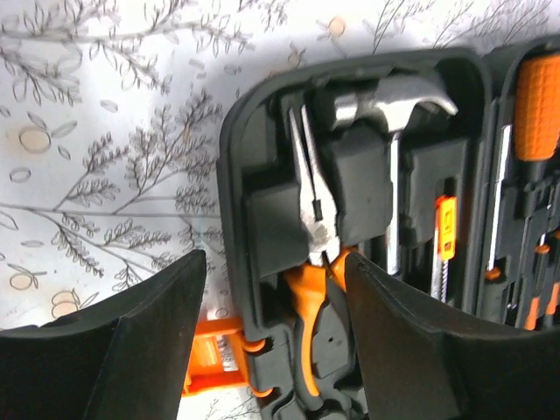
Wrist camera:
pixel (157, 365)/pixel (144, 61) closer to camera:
Pixel (157, 365).
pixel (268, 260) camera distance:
14.6 cm.
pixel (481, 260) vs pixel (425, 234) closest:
Pixel (425, 234).
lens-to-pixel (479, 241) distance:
21.1 cm.
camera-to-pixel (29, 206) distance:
12.3 cm.
